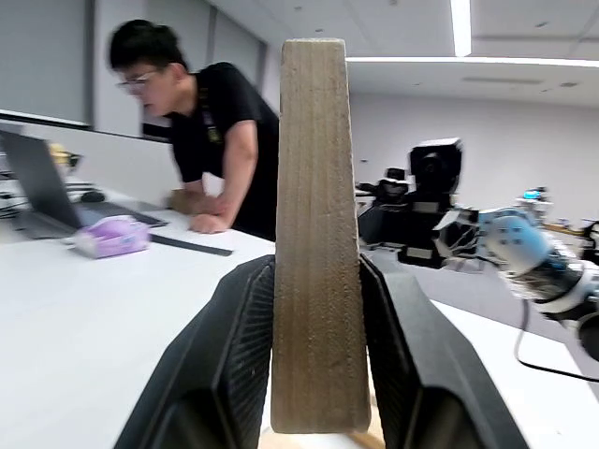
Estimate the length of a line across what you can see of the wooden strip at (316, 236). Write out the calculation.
Real size ~ 2.6 cm
Edge pixels: (276, 236), (356, 236)
Size in pixels = 356 - 276 = 80 px
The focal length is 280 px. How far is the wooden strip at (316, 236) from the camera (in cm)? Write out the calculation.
Depth = focal length * real size / size in pixels = 280 * 2.6 / 80 = 9.1 cm
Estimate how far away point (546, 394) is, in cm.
42.0
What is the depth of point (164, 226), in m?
0.90
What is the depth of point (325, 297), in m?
0.09
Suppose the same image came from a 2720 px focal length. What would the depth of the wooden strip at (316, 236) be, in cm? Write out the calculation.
Depth = focal length * real size / size in pixels = 2720 * 2.6 / 80 = 88.4 cm
